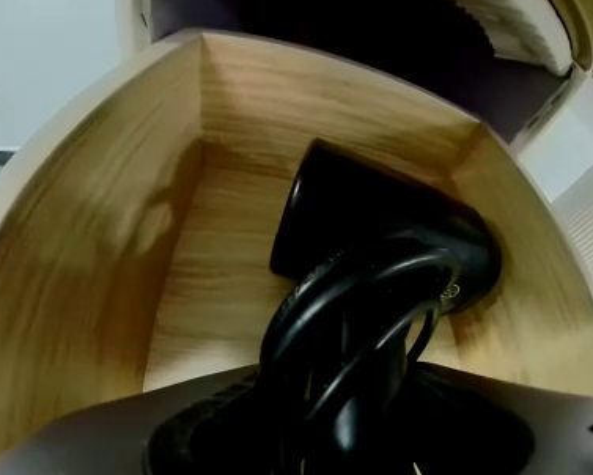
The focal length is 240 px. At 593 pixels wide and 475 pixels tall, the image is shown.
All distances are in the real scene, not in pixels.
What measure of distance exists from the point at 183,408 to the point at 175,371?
2.57 inches

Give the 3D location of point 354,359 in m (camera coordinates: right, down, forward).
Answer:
(0.018, 0.041, 0.071)

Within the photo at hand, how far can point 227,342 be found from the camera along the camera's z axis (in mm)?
121

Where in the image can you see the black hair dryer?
(372, 239)

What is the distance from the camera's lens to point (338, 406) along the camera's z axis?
6.9 cm

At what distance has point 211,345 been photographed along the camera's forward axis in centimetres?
11.9

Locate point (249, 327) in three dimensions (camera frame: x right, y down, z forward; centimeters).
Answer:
(-2.7, 4.9, 12.7)

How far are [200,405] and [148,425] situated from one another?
1.6 cm

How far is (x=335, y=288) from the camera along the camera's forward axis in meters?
0.073

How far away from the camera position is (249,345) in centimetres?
12.2

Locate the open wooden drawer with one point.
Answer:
[74,255]

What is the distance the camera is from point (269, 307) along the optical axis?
0.134 metres

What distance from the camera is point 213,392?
0.220ft

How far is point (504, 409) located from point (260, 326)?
0.380ft

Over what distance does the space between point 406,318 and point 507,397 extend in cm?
4.1

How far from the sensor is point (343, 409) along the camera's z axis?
0.069 metres
